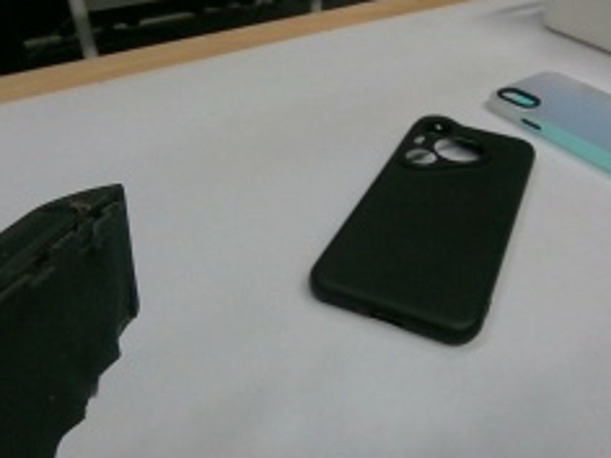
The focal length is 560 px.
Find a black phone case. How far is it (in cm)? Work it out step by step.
Pixel: (407, 262)
Edge pixels: (360, 200), (503, 247)
Span in pixels = √((503 − 360)² + (247 − 200)²) = 151 px
True span ≈ 7.3 cm
Distance = focal length × true span ÷ span in pixels = 560 × 7.3 ÷ 151 = 27.1 cm
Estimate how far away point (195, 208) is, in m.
0.294
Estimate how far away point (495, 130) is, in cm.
36.8
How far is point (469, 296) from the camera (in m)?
0.236
